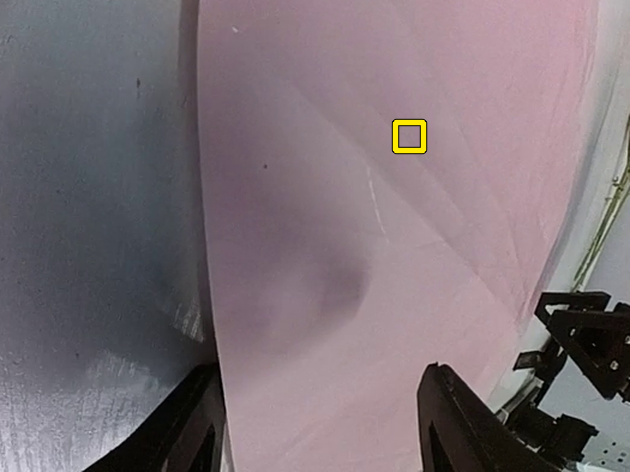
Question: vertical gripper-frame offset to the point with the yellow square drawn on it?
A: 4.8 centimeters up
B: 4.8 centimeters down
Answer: A

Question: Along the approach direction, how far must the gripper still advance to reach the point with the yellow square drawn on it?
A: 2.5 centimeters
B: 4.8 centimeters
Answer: B

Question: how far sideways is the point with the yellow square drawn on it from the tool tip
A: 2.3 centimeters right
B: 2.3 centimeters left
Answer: A

